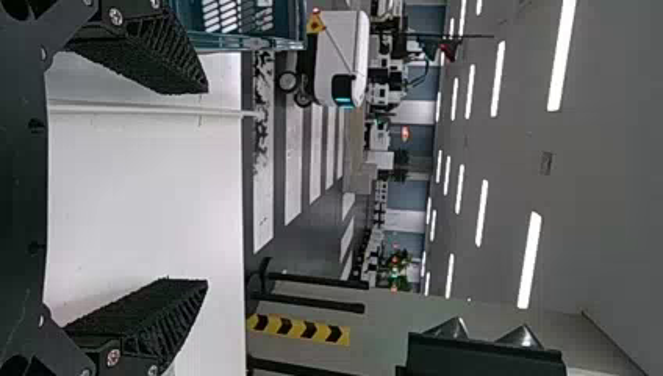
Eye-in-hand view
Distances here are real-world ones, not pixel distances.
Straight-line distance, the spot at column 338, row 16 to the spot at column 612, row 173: 2.50 m.
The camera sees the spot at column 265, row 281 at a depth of 2.87 m.
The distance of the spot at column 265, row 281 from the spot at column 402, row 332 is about 1.19 m.
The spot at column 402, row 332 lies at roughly 2.55 m from the camera.
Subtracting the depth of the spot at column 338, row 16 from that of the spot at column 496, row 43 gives 3.40 m.
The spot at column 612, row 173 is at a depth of 2.62 m.
